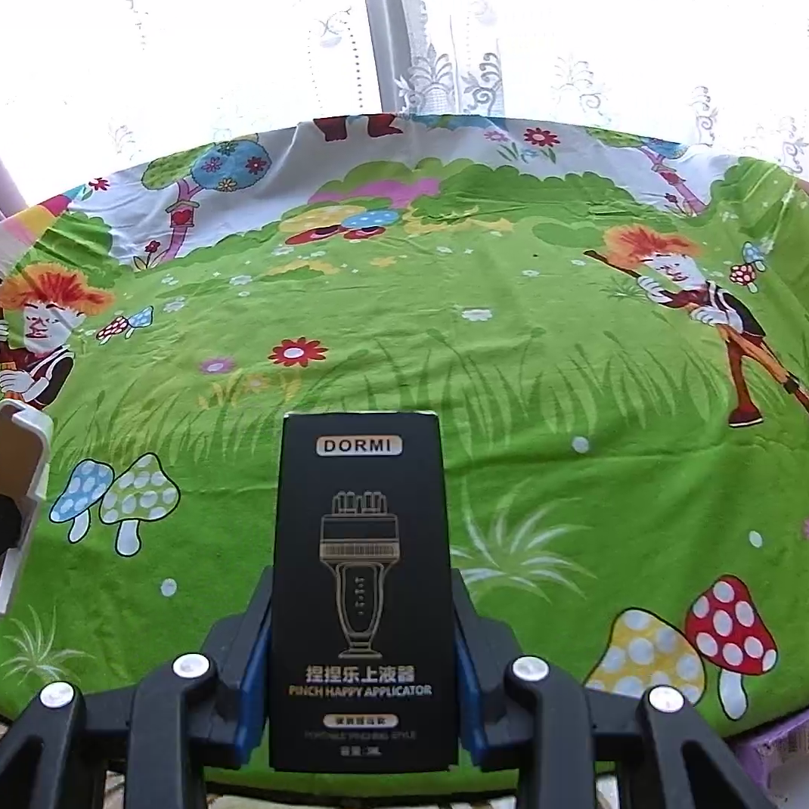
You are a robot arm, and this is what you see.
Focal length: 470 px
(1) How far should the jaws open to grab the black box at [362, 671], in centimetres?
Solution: 4
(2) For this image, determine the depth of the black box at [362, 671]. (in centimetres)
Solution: 8
